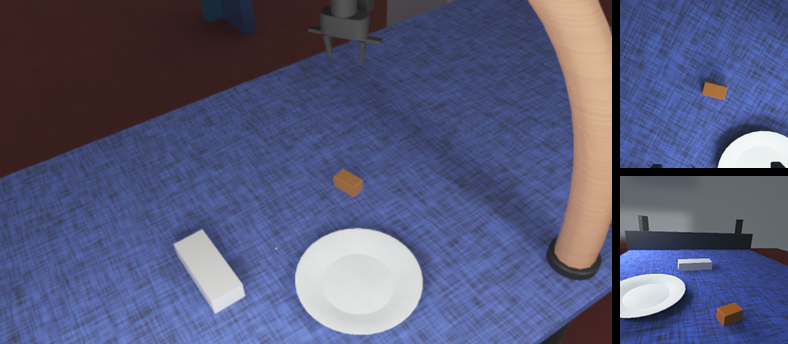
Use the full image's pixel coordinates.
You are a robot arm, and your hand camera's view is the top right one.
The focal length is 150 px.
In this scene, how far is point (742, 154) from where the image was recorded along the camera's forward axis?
0.398 meters

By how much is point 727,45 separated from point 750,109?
17.2 cm

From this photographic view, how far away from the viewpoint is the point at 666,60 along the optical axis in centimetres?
38.1

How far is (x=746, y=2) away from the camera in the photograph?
356mm

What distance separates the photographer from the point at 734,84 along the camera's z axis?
38.1cm

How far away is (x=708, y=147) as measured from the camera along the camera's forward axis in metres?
0.404

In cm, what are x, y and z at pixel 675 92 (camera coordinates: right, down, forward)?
(-7.3, 2.2, 39.0)

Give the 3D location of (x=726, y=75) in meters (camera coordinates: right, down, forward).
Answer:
(0.055, -0.021, 0.379)

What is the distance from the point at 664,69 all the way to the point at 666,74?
0.014 m

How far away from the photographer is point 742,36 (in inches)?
14.42

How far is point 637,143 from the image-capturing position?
410 mm

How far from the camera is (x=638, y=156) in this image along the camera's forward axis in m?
0.415

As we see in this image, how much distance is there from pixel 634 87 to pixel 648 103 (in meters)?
0.052

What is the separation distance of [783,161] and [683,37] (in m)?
0.411
